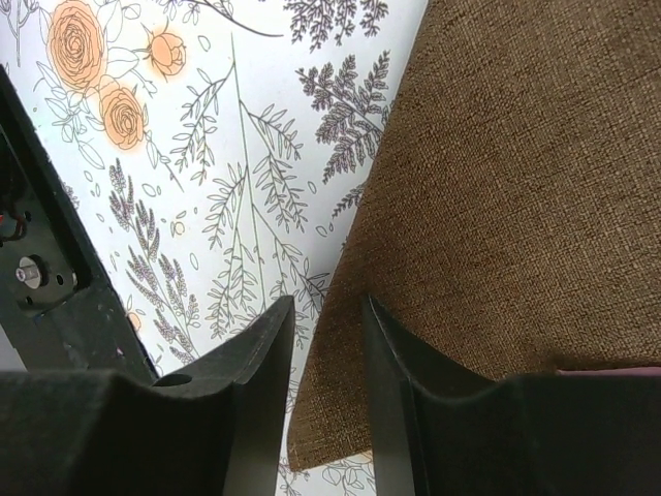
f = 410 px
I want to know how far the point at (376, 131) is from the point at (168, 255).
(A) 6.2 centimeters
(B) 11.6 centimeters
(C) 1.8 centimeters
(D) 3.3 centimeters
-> (B) 11.6 centimeters
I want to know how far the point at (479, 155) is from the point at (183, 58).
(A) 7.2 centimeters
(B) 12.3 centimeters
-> (B) 12.3 centimeters
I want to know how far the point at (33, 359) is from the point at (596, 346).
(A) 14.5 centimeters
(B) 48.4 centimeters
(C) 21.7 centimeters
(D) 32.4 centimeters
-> (D) 32.4 centimeters
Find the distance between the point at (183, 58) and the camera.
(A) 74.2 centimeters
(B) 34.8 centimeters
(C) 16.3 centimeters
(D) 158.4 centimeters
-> (C) 16.3 centimeters
